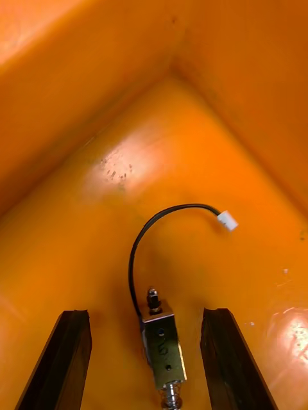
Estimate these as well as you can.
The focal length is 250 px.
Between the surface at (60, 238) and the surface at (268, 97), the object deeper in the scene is the surface at (60, 238).
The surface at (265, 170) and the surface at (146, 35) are 0.086 m apart.
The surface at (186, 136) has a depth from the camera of 0.127 m.
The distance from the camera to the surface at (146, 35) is 0.085 m.
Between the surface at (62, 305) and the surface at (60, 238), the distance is 0.031 m.
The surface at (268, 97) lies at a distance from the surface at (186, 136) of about 0.042 m.
